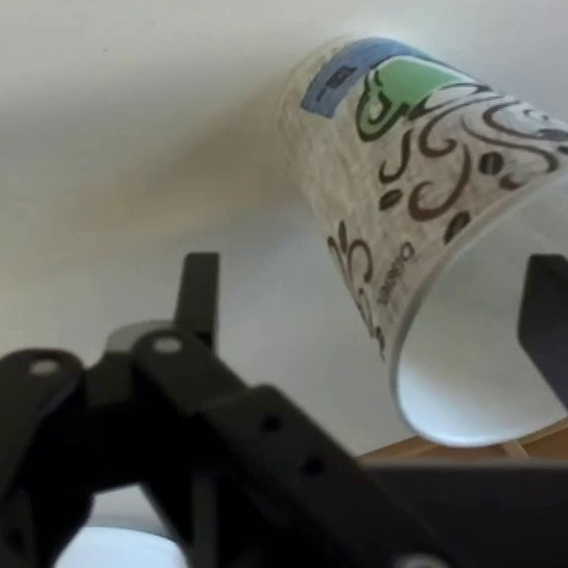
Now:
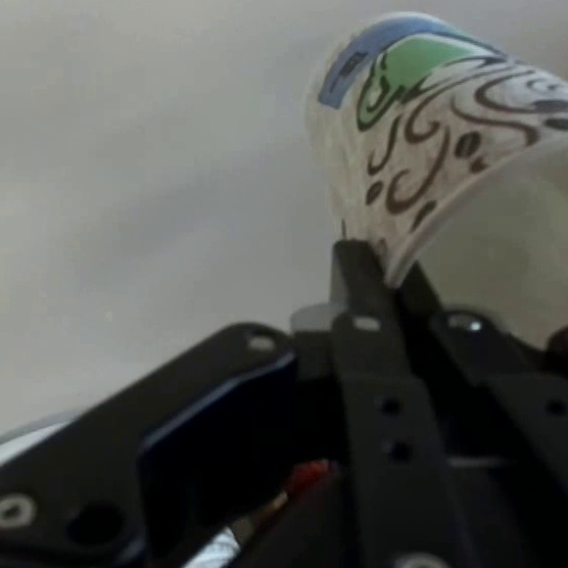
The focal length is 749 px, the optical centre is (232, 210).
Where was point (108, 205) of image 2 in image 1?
[114, 313]
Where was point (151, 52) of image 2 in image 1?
[179, 165]
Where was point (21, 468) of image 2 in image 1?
on the gripper
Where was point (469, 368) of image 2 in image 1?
on the gripper
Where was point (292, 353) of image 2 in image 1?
on the gripper
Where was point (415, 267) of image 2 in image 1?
on the gripper
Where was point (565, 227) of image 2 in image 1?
out of view
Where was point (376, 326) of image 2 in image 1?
on the gripper
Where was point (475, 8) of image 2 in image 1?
hidden
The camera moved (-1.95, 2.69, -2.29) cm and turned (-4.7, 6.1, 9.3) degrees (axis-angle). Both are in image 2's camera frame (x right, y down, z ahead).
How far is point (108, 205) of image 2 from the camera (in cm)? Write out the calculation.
In image 1: (114, 313)
Lens distortion: small
With the camera's turn undone = (114, 313) rotated by (4.7, -6.1, -9.3) degrees = (46, 277)
Parallax in y = 277 - 205 = 72 px
Pixels from centre = 277 - 210 = 67 px
Depth = (focal length · move down - pixels from centre · move ahead) / parallax = (749 · 2.69 - 67 · (-2.29)) / 72 = (2014.81 - (-153.43)) / 72 = 2168.24 / 72 = 30.1 cm
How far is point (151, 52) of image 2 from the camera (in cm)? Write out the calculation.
In image 1: (179, 165)
Lens distortion: small
With the camera's turn undone = (179, 165) rotated by (4.7, -6.1, -9.3) degrees = (86, 118)
Parallax in y = 118 - 52 = 66 px
Pixels from centre = 118 - 210 = -92 px
Depth = (focal length · move down - pixels from centre · move ahead) / parallax = (749 · 2.69 - (-92) · (-2.29)) / 66 = (2014.81 - 210.68) / 66 = 1804.13 / 66 = 27.3 cm
